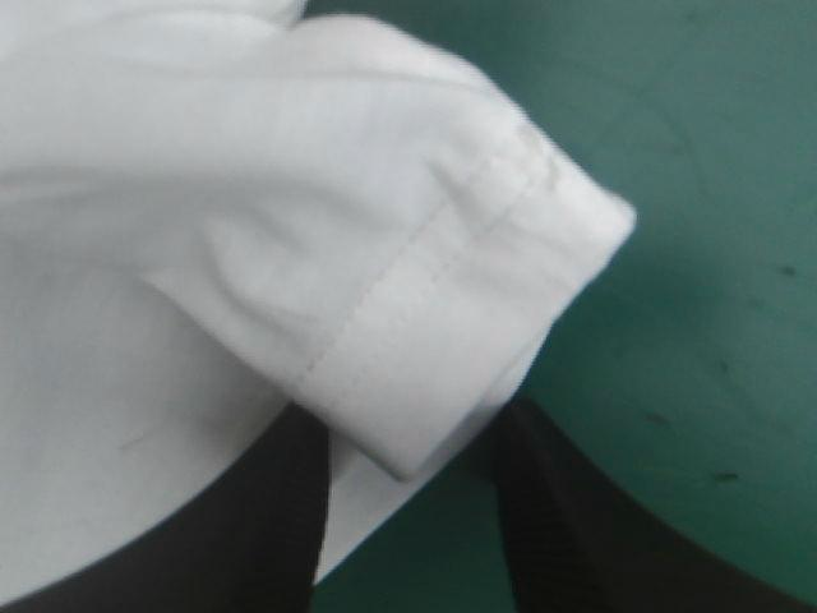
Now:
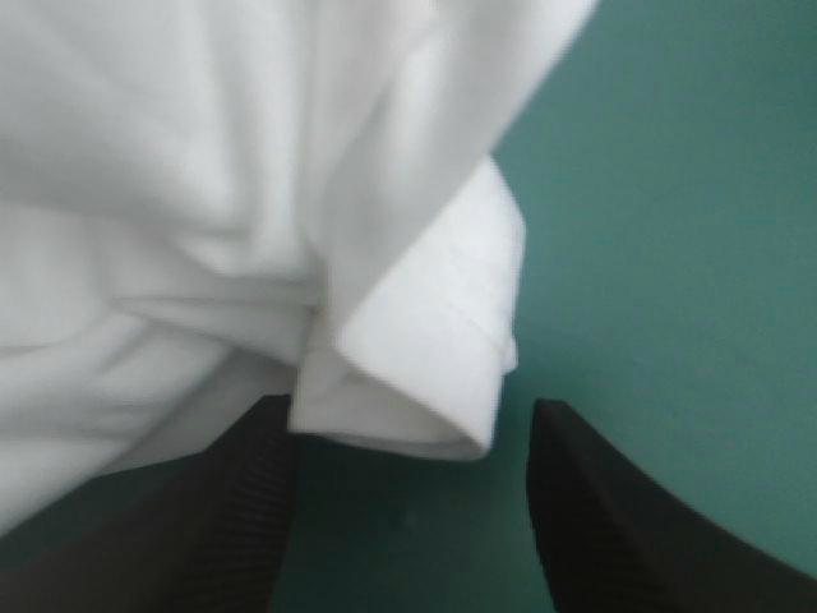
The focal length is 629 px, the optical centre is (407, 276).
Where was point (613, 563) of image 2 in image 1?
on the gripper
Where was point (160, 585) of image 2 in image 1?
on the gripper
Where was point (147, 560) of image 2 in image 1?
on the gripper
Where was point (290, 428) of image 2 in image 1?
on the gripper
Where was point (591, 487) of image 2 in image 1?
on the gripper
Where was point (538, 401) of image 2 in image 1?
on the gripper
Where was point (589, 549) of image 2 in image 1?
on the gripper
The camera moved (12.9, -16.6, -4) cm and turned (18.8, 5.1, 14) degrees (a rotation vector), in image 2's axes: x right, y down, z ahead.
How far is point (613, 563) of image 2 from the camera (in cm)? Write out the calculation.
In image 1: it moves with the camera, so can't triangulate
Depth ~ 7.9 cm
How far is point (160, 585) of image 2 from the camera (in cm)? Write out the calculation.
In image 1: it moves with the camera, so can't triangulate
Depth ~ 6.2 cm
